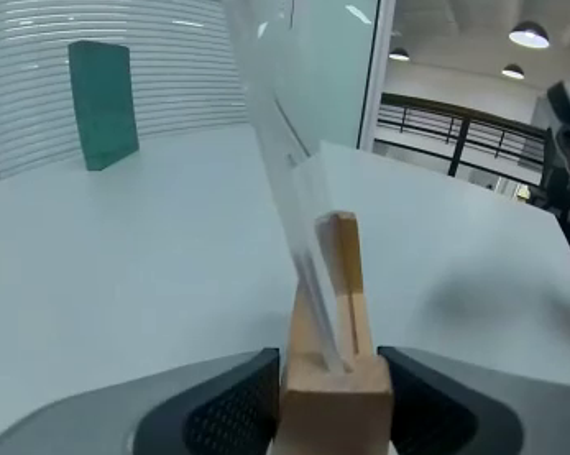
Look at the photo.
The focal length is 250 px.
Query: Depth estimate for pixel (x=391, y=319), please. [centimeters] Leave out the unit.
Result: 17.7
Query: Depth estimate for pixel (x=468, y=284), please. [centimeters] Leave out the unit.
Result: 20.2
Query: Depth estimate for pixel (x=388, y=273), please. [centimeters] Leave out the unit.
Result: 22.5
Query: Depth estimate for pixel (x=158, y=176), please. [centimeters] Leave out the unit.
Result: 44.2
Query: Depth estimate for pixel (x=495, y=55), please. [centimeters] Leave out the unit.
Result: 319.4
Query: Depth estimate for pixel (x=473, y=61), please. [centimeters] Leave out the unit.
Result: 351.3
